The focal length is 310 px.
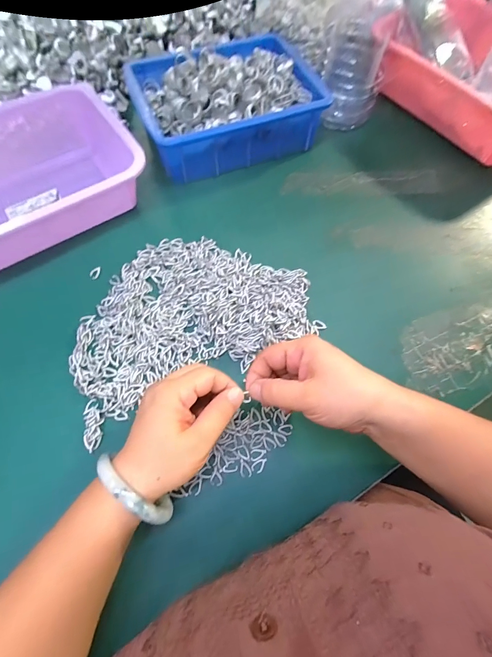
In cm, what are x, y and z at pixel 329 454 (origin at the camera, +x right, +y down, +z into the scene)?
(8.2, 12.4, 30.8)

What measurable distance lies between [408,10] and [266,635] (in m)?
0.737

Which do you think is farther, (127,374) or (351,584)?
(127,374)

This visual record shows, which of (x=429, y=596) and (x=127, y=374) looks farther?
(x=127, y=374)

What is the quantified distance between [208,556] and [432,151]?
61.1 cm

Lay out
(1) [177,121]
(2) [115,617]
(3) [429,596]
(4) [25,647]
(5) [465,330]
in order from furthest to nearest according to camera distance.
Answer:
(1) [177,121]
(5) [465,330]
(2) [115,617]
(4) [25,647]
(3) [429,596]

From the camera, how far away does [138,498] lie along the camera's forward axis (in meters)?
0.208

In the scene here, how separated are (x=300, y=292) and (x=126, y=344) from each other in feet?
0.670

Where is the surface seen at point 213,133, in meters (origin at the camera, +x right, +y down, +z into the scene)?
(-0.041, -0.246, 0.395)

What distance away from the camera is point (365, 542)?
0.193 m

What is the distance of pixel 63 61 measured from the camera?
0.468m

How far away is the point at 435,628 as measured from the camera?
0.145 metres

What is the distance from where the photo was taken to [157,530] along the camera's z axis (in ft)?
0.881

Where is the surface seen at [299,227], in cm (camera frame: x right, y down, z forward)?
(7.3, -13.8, 42.6)

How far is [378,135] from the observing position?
19.56 inches

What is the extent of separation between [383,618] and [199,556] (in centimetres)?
16.6

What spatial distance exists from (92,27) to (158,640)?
720mm

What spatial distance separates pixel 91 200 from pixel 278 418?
0.318 metres

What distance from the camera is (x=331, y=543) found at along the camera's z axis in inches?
8.04

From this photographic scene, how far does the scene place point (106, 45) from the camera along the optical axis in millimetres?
474

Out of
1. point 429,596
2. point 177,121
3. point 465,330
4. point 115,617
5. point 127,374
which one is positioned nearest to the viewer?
point 429,596

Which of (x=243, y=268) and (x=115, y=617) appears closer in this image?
(x=115, y=617)

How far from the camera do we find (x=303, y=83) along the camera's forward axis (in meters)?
0.437
